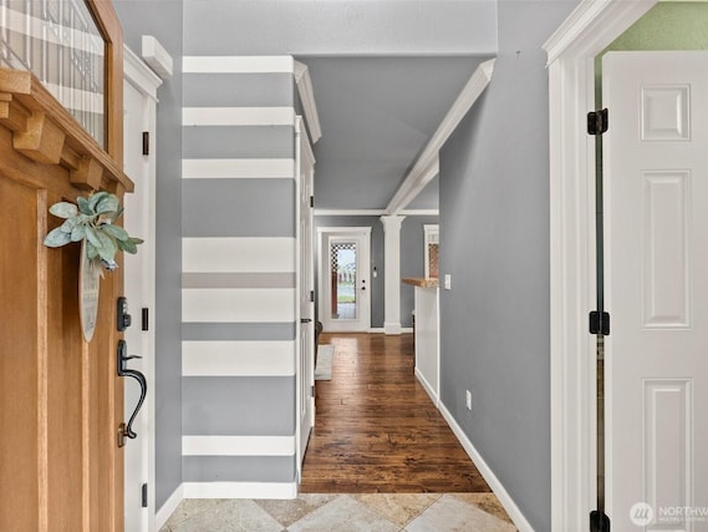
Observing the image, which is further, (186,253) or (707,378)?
(186,253)

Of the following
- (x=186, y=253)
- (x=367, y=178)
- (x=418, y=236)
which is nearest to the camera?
(x=186, y=253)

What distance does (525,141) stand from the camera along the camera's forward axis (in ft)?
5.98

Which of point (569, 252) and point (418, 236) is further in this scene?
point (418, 236)

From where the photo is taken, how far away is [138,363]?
1649 millimetres

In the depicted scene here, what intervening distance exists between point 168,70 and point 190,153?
411 millimetres

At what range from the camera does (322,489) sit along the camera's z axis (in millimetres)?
2171

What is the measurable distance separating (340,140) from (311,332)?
5.79 feet

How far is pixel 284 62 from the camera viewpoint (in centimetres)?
209

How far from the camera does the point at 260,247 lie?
209 cm

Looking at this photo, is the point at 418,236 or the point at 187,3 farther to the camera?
the point at 418,236

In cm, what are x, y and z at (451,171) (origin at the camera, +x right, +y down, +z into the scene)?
(79, -78, 314)

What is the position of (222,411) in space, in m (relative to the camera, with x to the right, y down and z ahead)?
(-0.72, 0.80, 2.07)

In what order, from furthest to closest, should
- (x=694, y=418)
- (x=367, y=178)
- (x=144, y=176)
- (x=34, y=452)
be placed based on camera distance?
(x=367, y=178)
(x=144, y=176)
(x=694, y=418)
(x=34, y=452)

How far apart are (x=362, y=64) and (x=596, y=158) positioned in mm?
1368

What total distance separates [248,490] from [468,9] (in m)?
2.92

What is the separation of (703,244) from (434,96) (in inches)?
68.3

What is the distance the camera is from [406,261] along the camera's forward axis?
25.8 ft

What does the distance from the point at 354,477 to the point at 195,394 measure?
3.48 ft

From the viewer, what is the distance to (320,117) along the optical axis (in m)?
2.95

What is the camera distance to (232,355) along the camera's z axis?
2.07 meters

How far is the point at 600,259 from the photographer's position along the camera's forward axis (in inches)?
60.6

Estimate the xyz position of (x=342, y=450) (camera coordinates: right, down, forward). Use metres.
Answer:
(-0.08, 1.27, 2.63)
